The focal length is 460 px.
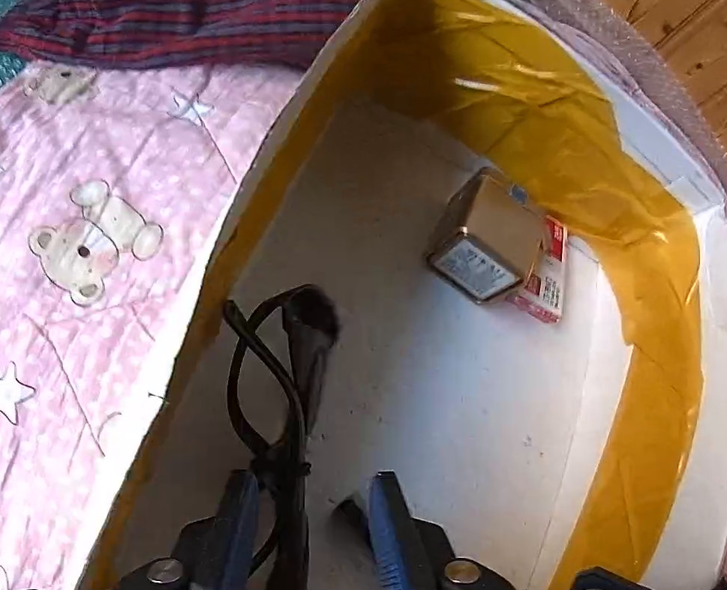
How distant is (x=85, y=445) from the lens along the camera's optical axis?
16.9 cm

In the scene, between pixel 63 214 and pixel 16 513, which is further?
pixel 63 214

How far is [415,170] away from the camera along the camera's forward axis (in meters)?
0.273

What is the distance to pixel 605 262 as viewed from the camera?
11.88 inches

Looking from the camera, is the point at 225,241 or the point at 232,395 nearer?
the point at 225,241

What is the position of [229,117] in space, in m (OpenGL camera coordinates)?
(-0.075, 0.107, -0.249)

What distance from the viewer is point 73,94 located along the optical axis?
8.64 inches

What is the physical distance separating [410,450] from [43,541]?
18.5cm

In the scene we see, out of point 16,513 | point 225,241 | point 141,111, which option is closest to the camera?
point 225,241

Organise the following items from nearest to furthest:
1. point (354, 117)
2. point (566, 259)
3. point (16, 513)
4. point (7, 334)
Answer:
point (16, 513) → point (7, 334) → point (354, 117) → point (566, 259)

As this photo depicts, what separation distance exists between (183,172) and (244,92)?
0.232 feet

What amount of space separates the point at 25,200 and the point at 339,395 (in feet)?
0.641

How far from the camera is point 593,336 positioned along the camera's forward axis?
0.947ft

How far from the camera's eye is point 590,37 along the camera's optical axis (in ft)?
1.410

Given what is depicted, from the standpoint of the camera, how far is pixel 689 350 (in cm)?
20.3

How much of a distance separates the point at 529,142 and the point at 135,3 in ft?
0.832

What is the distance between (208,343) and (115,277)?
6.0 cm

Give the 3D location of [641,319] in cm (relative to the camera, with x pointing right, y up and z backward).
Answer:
(17.6, -0.9, -25.4)

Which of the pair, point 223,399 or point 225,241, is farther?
point 223,399

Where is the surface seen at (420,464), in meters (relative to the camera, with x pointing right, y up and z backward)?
(0.030, -0.085, -0.221)

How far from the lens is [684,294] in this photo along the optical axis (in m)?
0.223

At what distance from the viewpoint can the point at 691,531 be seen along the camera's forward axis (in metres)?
0.147

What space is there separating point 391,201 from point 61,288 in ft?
0.595
